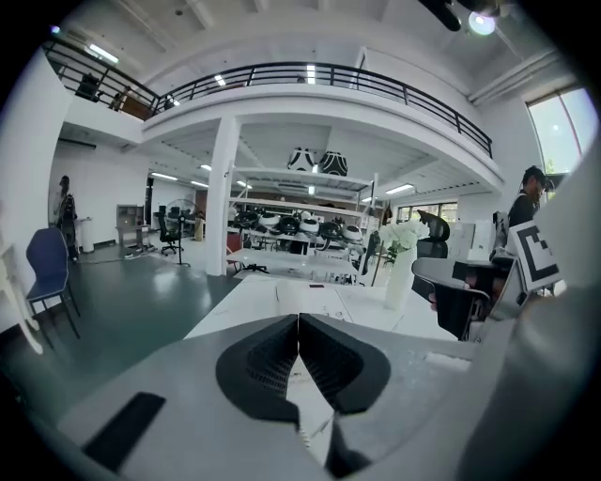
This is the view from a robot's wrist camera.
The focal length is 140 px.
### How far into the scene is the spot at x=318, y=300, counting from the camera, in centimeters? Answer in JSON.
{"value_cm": 31.7}

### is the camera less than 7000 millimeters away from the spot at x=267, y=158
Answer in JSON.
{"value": true}

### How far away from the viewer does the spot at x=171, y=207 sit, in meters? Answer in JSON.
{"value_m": 4.598}

